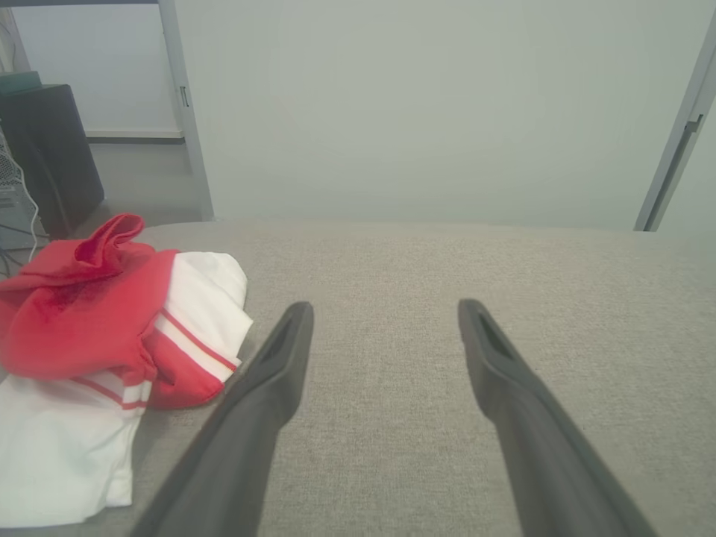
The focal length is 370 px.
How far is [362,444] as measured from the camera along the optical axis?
206 millimetres

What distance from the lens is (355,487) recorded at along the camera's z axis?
18.8cm

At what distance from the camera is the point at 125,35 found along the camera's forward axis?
2.31 m

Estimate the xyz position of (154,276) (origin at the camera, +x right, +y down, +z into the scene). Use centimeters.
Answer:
(-14.1, 0.6, 26.7)

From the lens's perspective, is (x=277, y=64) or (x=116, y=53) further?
(x=116, y=53)

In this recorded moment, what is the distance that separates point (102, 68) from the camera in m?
2.40

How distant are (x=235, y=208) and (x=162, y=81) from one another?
209.1 centimetres

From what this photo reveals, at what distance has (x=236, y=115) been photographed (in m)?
0.74

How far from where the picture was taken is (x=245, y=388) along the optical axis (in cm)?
7.6

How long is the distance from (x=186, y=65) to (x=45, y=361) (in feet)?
2.13

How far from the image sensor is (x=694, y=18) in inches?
23.36

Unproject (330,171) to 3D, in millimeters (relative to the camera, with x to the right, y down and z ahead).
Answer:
(-57, -198, 776)

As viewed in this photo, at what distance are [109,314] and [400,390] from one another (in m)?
0.19

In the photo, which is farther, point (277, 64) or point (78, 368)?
point (277, 64)

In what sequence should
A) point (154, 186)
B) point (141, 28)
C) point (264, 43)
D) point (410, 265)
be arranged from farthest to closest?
point (141, 28)
point (154, 186)
point (264, 43)
point (410, 265)

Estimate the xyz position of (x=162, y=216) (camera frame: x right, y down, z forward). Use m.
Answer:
(-0.803, -0.212, 1.591)

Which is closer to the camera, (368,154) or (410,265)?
(410,265)

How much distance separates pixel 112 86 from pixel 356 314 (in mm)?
2904

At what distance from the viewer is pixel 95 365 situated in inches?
7.82

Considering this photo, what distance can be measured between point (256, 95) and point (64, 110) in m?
1.02

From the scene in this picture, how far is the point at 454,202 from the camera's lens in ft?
2.59

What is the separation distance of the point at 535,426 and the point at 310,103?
0.74 metres

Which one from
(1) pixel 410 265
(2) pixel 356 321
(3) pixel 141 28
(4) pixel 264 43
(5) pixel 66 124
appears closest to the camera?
(2) pixel 356 321
